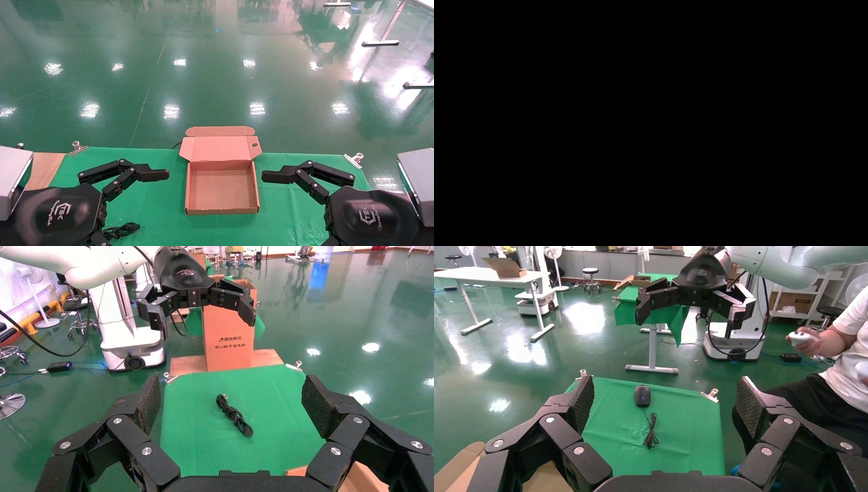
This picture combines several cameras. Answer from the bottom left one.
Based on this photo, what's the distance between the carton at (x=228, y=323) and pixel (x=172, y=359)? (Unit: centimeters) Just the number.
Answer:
36.3
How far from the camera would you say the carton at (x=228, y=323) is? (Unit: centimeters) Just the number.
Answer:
86.5
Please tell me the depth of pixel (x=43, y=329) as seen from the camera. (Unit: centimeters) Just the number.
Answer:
148.7
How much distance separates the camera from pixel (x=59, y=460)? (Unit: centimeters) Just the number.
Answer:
7.8
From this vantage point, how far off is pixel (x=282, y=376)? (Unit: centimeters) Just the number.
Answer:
93.6
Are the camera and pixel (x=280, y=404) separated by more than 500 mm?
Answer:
Yes
